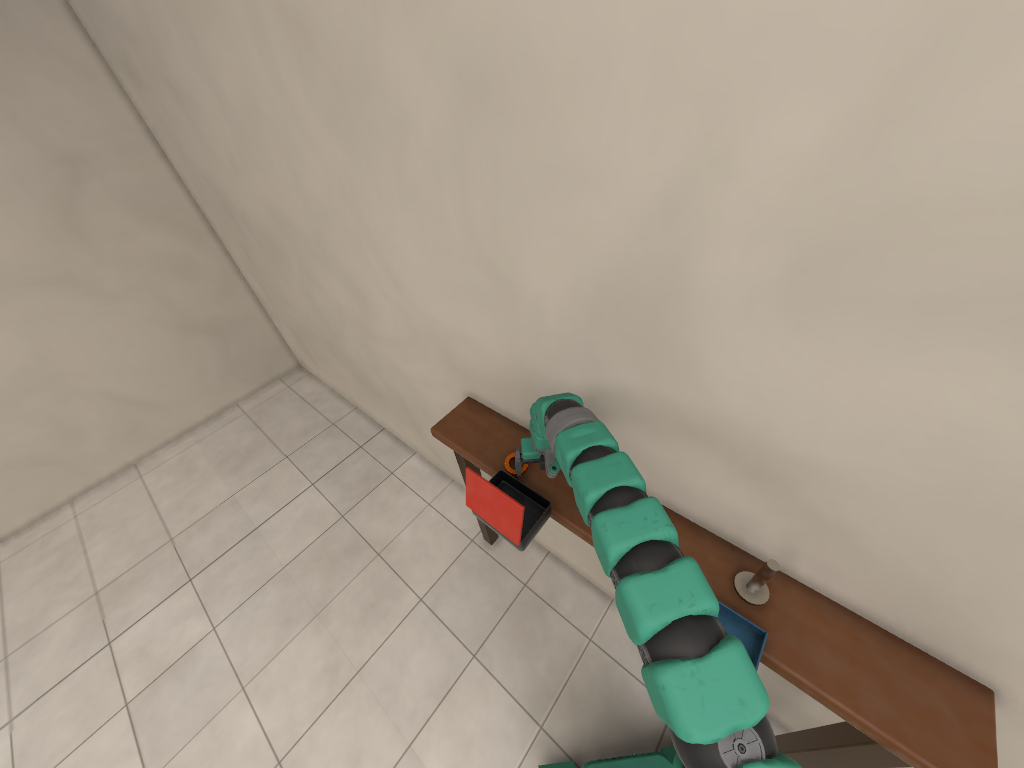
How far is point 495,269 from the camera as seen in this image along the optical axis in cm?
76.9

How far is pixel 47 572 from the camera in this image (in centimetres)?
174.5

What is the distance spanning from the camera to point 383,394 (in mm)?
1818

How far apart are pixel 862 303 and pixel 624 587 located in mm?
410

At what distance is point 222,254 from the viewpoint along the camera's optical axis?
213.7 cm

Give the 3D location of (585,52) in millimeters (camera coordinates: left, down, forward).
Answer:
(-88, -397, 443)

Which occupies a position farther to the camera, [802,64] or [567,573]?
[567,573]

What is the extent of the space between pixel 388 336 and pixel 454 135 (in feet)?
2.73

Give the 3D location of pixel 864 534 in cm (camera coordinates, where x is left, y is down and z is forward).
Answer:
(-55.1, 23.5, 57.8)

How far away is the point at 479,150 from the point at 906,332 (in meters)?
0.63

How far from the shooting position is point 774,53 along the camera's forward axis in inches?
13.65

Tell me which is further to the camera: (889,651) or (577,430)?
(889,651)

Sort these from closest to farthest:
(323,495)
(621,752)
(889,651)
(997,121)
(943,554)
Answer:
1. (997,121)
2. (943,554)
3. (889,651)
4. (621,752)
5. (323,495)

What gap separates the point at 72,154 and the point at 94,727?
2269mm

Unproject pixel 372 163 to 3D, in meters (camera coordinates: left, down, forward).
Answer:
(0.312, -0.493, 0.826)

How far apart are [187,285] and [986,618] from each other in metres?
3.06

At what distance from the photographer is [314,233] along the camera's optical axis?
48.83 inches

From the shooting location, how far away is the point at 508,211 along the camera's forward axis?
658 millimetres

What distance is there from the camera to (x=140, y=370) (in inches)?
80.82

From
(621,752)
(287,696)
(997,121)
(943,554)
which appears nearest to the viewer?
(997,121)

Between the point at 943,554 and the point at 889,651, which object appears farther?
the point at 889,651

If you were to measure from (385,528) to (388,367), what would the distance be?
776mm

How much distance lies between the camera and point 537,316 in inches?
30.30
